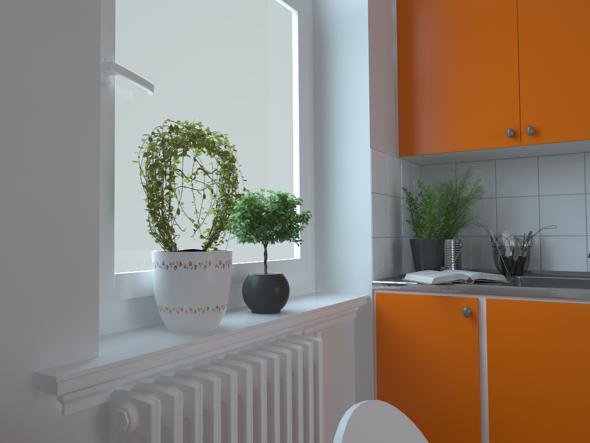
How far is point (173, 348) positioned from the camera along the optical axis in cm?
115

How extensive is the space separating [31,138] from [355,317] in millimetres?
1528

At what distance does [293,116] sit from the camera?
6.89ft

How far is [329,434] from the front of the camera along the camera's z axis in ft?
6.32

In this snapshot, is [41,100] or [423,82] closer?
[41,100]

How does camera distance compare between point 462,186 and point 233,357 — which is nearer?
point 233,357

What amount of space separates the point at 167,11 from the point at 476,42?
1383mm

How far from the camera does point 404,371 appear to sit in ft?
6.62

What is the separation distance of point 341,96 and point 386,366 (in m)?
1.14

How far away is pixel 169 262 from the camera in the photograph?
128cm

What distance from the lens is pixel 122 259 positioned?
1.33m

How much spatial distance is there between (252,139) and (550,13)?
1.32 m

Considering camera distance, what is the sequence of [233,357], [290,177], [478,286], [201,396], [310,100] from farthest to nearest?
[310,100], [290,177], [478,286], [233,357], [201,396]

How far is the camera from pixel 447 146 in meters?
2.26

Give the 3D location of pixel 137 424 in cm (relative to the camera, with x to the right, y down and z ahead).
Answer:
(-28, 42, 102)

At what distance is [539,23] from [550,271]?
1085mm

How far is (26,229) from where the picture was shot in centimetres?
94

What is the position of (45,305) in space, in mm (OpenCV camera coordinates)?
(-442, 169, 965)

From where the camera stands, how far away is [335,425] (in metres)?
1.97

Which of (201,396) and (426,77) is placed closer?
(201,396)

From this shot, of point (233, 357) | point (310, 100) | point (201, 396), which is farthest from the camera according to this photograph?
point (310, 100)

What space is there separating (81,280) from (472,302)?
1.42 m

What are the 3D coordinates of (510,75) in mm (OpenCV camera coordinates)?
(963, -583, 2129)
